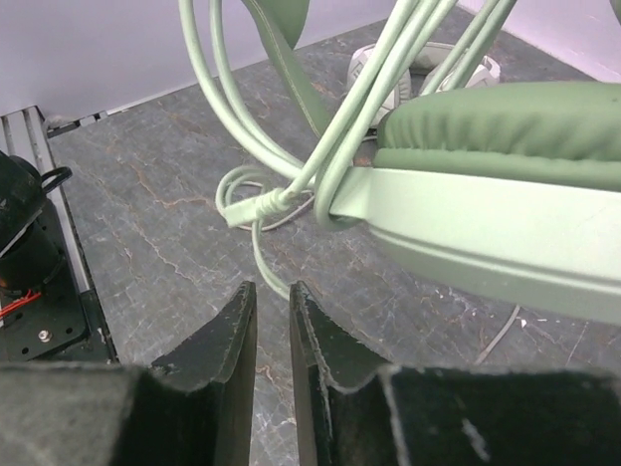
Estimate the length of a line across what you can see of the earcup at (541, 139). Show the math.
True span ≈ 2.1 cm
Opposite edges: (537, 181), (547, 82)
Span in pixels = √((547 − 537)² + (181 − 82)²) = 100 px
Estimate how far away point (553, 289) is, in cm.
8.8
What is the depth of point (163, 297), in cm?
42.1
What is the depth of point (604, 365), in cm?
35.5
